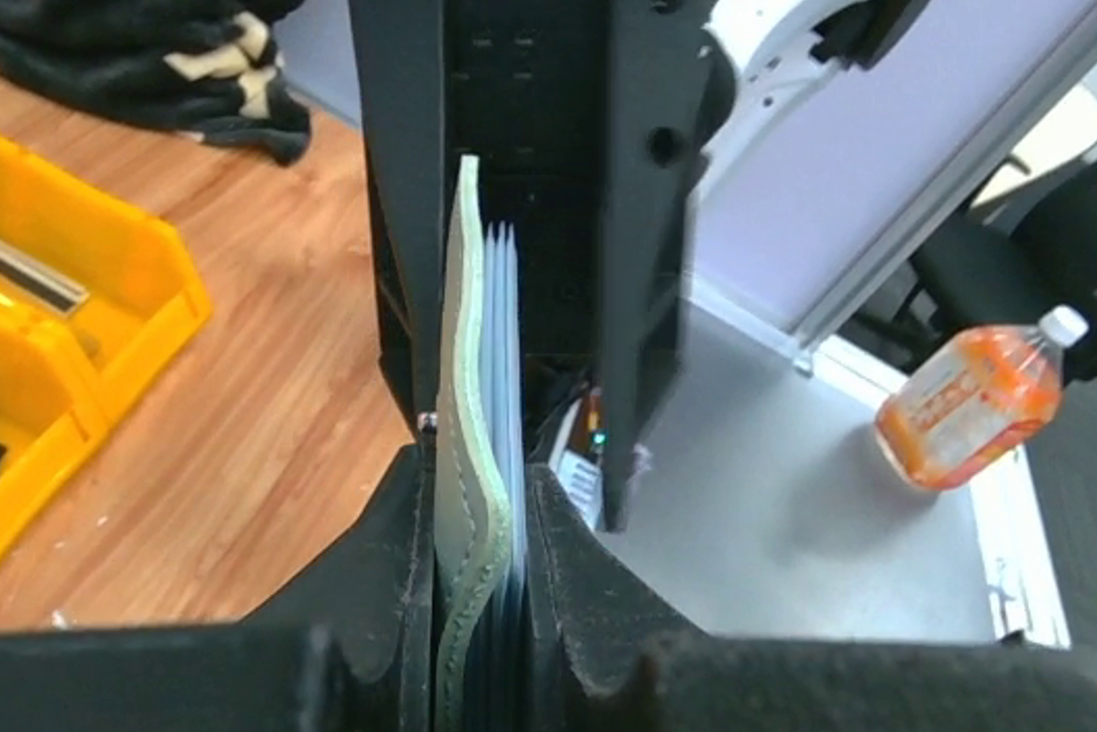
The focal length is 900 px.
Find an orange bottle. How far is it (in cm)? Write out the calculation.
Location: (973, 406)
Opposite edges: (896, 467), (1080, 314)
Span in pixels = √((1080 − 896)² + (467 − 314)²) = 239 px
True span ≈ 20.5 cm
Depth = focal length × true span ÷ span in pixels = 900 × 20.5 ÷ 239 = 77.2 cm
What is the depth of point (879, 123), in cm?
79.9
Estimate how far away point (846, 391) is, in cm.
92.8
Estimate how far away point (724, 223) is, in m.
0.91
